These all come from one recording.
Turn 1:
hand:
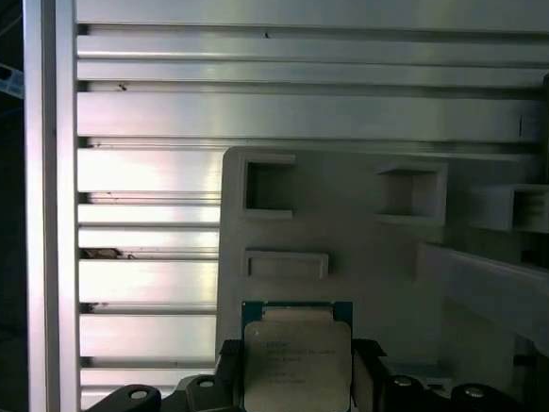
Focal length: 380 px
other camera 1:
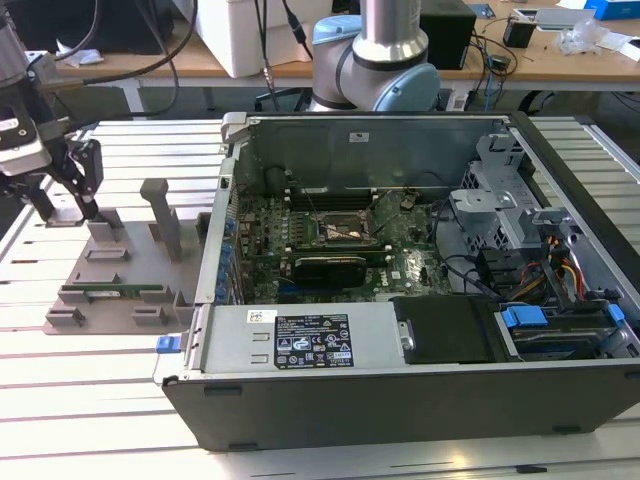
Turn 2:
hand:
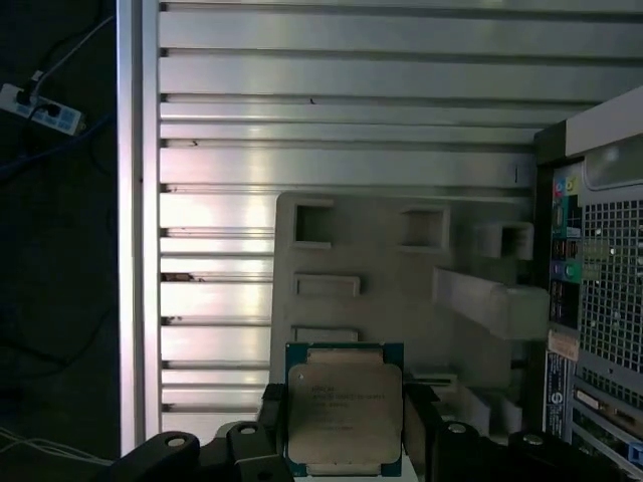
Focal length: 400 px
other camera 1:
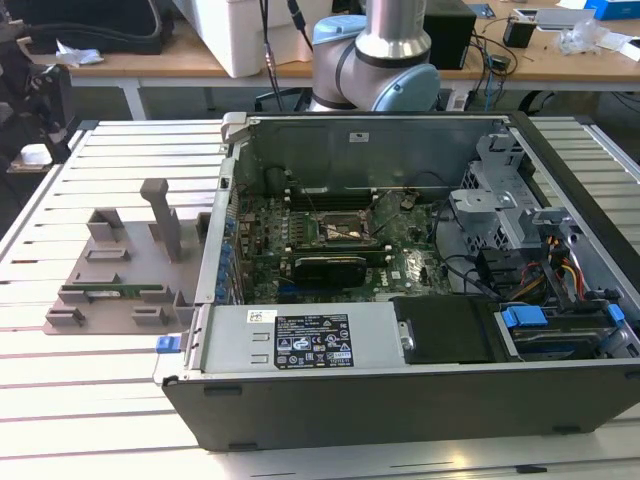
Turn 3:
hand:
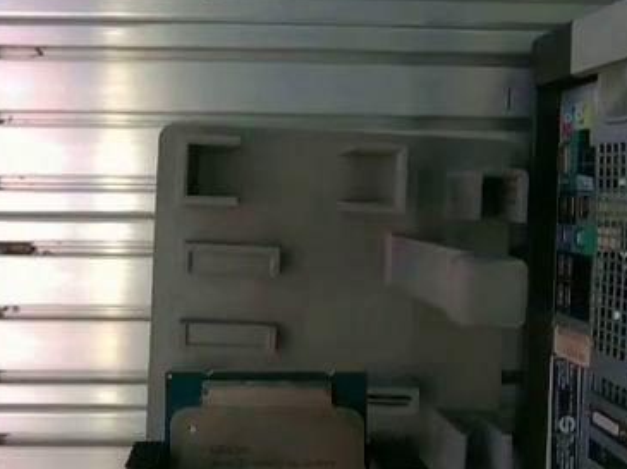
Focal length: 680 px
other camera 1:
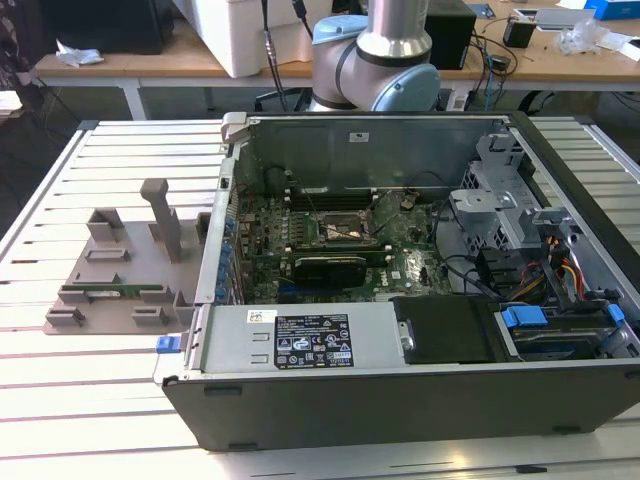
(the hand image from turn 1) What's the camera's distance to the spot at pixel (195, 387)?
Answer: 106 millimetres
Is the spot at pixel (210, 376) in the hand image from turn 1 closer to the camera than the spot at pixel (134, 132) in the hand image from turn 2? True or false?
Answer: true
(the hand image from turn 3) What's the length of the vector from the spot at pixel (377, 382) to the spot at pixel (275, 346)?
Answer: 69 millimetres
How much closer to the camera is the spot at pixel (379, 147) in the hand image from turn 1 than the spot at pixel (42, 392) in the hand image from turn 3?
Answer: 135 millimetres
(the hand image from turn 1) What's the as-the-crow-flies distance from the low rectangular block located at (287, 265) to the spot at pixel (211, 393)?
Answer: 151 millimetres
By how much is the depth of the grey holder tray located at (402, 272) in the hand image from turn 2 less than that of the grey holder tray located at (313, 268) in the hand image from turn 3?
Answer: 66 millimetres
